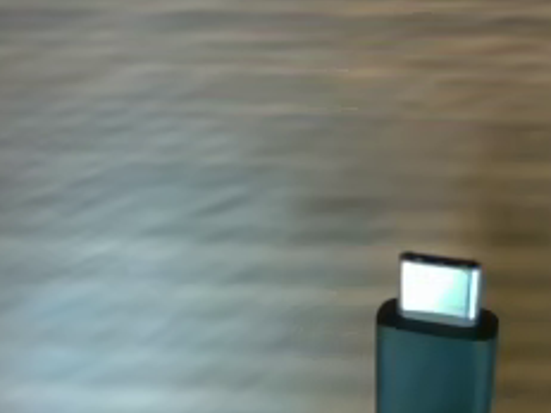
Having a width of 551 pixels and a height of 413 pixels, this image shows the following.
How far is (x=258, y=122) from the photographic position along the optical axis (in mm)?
87

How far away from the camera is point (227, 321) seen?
100 millimetres

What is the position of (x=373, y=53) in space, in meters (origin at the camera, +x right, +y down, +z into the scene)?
(0.010, -0.016, 0.081)

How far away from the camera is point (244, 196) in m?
0.09

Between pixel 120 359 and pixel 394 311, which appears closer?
pixel 394 311

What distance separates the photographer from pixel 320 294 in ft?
0.31

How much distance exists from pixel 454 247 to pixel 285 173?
21mm

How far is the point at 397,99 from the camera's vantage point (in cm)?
8.2

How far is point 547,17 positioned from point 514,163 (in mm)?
16

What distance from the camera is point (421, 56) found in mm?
79

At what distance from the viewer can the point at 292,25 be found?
3.22 inches

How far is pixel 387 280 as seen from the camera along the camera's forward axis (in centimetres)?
9.1

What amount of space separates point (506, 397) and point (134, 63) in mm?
59

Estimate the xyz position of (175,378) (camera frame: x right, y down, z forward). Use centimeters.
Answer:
(-1.3, 2.3, 10.6)

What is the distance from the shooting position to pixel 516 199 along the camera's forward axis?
83 mm

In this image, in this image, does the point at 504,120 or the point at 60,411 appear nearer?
the point at 504,120

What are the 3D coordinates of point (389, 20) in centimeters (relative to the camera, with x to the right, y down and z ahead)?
(1.2, -1.9, 7.9)

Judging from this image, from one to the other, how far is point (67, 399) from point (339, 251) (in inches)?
1.83

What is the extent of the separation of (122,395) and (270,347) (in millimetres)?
23

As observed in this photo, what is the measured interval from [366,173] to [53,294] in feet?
0.15

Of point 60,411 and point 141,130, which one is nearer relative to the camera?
point 141,130
